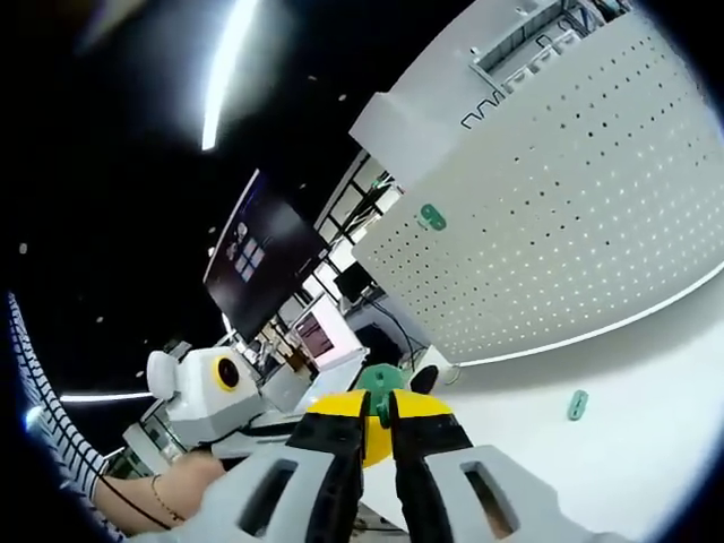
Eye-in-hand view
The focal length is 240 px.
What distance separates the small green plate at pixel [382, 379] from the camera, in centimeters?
About 12.6 centimeters from the camera.
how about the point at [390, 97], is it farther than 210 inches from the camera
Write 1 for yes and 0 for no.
0
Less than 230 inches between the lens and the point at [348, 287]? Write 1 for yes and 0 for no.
1
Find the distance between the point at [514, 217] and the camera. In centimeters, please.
It's about 27.2 centimeters away.
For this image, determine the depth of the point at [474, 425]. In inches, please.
Around 13.3 inches.
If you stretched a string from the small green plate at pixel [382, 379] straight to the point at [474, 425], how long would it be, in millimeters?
It comes to 338 millimeters.
